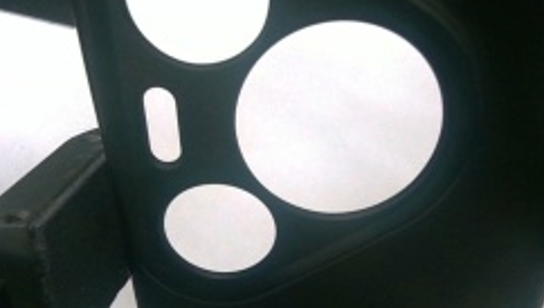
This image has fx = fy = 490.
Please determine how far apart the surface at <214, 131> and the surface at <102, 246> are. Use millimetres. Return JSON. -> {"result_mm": 26}
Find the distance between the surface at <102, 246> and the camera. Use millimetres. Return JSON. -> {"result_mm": 81}
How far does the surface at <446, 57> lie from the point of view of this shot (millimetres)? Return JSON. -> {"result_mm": 70}
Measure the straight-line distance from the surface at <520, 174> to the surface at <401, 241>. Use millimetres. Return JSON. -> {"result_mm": 22}
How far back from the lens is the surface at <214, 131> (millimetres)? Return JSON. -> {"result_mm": 79}
